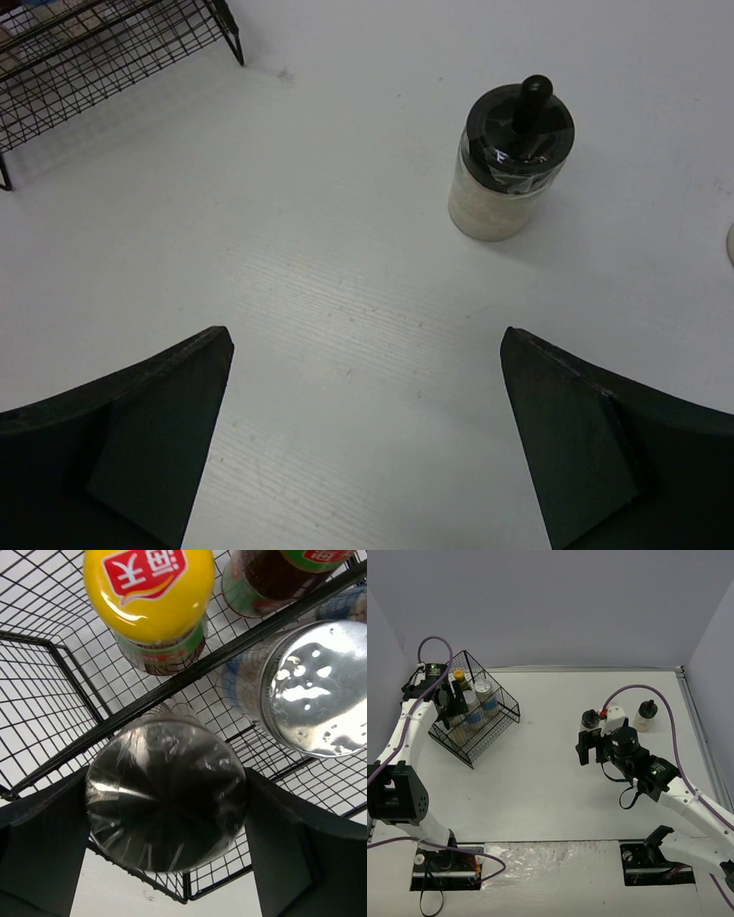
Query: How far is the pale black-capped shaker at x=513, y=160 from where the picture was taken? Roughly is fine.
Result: Approximately 25 centimetres.
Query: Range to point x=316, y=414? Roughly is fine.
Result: Approximately 33 centimetres.
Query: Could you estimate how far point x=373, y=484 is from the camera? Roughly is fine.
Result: Approximately 31 centimetres.
